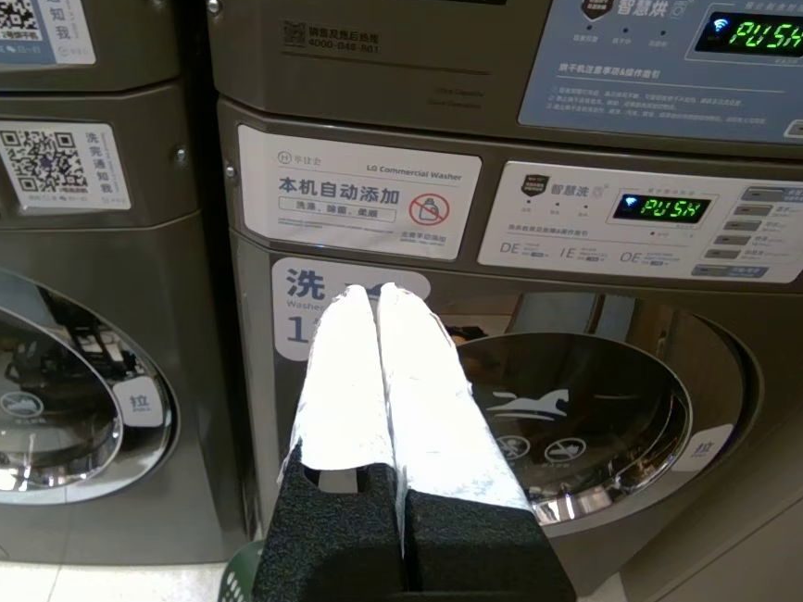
(1) Output the position of the numbered instruction sticker relative to the camera: x, y, z in cm, axes x right, y down, z forward.
Solution: 0.9, -11.0, 49.9
